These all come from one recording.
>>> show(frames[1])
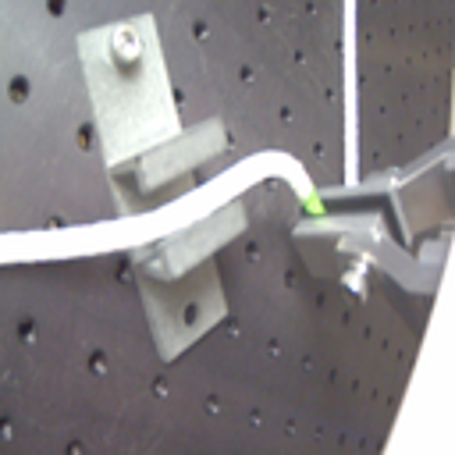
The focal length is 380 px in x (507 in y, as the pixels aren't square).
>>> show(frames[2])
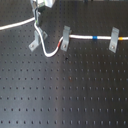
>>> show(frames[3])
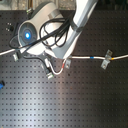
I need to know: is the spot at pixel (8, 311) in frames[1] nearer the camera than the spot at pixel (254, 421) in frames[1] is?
Yes.
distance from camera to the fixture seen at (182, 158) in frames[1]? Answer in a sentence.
The depth is 4.0 inches.
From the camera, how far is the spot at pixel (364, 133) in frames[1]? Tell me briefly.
Close to 8.1 inches.
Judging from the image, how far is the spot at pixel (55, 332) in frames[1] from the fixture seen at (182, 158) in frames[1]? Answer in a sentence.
They're about 2.2 inches apart.
